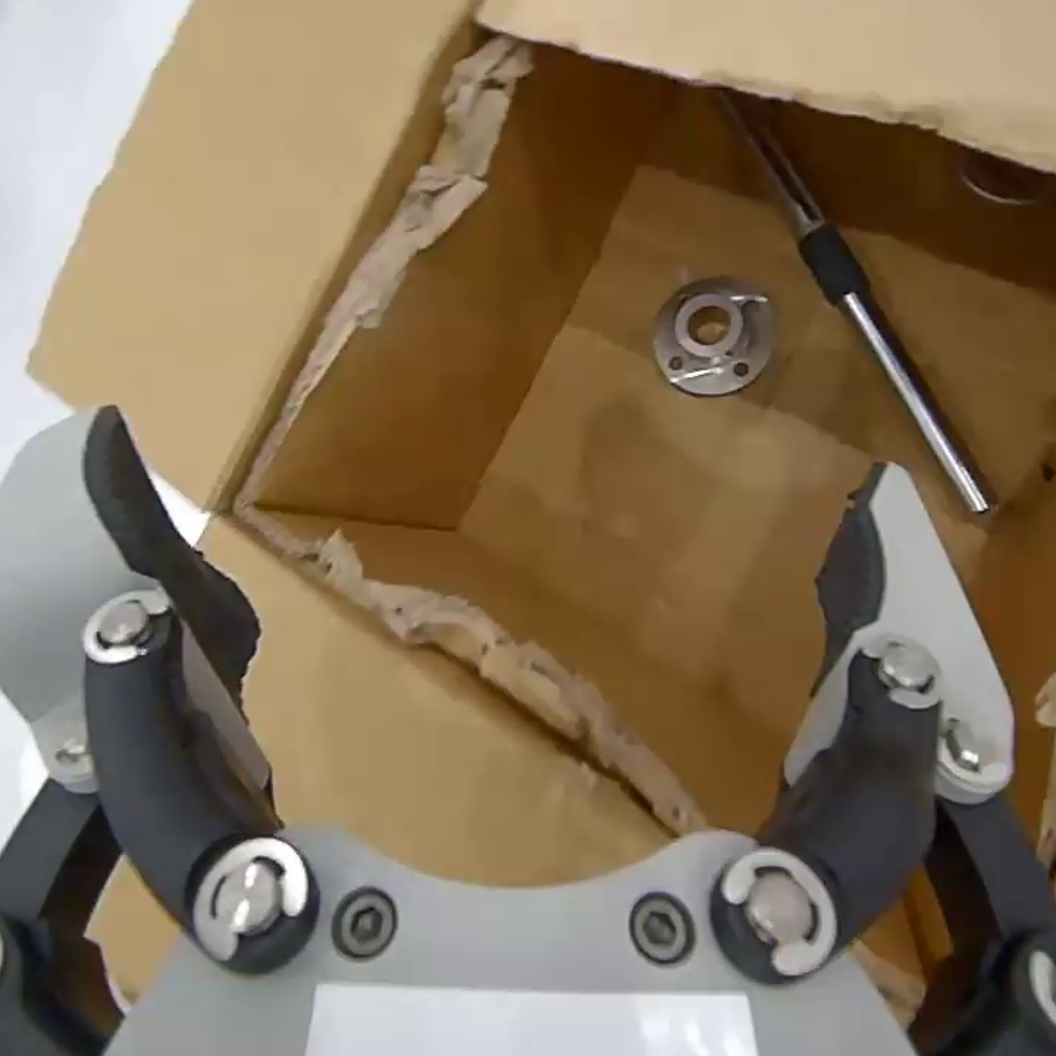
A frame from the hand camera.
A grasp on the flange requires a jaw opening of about 5.6 centimeters.
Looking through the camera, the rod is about 28.8 centimeters away.
